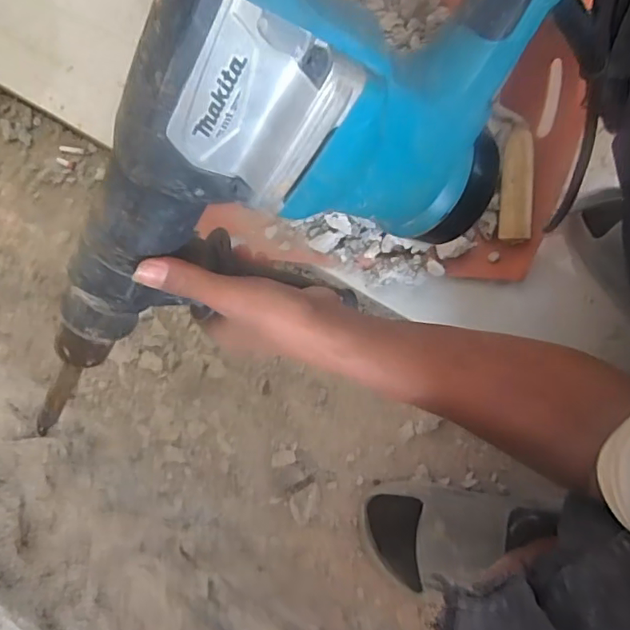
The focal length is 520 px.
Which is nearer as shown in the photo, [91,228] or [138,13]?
[91,228]

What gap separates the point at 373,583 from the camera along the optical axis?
0.55 metres

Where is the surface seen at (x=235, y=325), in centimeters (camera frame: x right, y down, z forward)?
(-5.4, 0.7, 35.1)

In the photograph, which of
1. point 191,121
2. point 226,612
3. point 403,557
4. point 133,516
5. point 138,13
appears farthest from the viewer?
point 138,13

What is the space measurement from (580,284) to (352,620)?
18.02 inches

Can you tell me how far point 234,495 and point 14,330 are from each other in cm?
32.5

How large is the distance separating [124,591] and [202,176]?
0.28 meters

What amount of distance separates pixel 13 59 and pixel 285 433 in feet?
1.93

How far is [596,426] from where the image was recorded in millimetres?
306

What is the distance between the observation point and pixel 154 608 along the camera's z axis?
0.35 m

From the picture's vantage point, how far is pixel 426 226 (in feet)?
1.13

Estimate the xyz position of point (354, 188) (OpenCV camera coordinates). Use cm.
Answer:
(2.3, -7.3, 30.1)

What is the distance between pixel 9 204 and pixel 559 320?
2.277ft

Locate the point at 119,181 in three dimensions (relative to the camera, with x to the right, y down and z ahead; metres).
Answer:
(-0.108, -0.074, 0.287)

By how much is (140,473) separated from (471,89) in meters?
0.49

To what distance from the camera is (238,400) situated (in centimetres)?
61.1

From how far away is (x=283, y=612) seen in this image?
0.47 meters

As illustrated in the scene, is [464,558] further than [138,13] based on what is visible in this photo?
No

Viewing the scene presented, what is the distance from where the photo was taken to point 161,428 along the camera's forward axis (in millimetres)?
587

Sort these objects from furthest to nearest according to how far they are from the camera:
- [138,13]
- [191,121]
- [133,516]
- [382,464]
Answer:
[138,13] → [382,464] → [133,516] → [191,121]

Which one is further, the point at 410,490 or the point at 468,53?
the point at 410,490

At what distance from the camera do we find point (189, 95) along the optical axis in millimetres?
238

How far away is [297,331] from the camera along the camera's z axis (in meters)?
0.33
